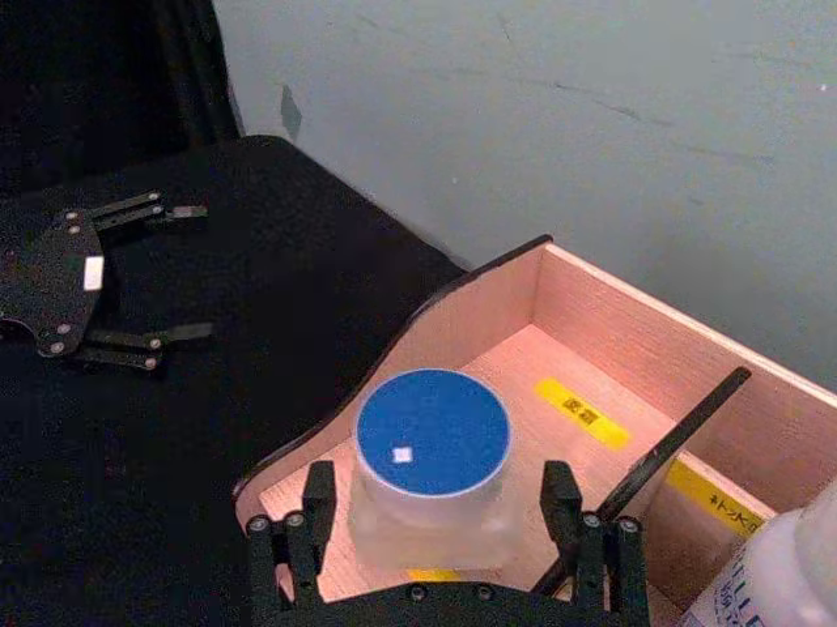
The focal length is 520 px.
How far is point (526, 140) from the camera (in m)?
0.361
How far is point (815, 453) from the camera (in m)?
0.193
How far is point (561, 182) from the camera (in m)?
0.351
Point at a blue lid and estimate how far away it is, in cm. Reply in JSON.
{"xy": [432, 438], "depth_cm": 16.3}
